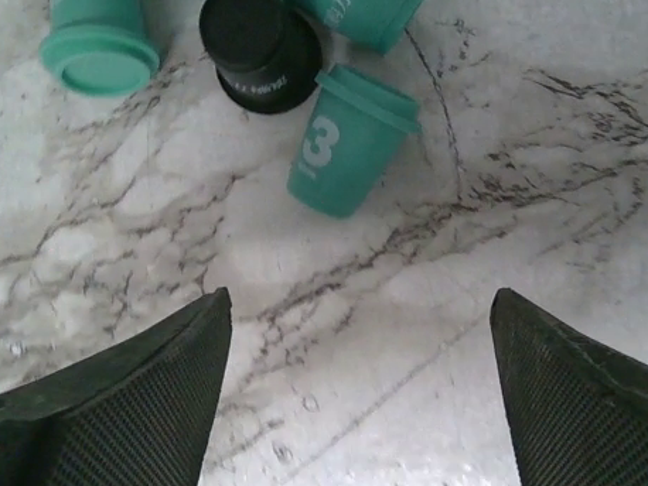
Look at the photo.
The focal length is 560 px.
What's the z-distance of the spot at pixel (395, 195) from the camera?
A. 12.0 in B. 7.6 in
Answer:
B. 7.6 in
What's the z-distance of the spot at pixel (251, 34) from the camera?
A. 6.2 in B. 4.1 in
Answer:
A. 6.2 in
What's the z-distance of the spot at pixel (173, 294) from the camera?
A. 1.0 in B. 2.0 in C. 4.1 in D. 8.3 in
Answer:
D. 8.3 in
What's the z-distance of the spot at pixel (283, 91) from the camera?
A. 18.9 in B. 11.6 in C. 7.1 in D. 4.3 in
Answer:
C. 7.1 in
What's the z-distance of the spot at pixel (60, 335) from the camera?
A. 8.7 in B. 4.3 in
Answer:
A. 8.7 in
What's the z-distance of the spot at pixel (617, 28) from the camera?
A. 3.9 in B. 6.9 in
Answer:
B. 6.9 in
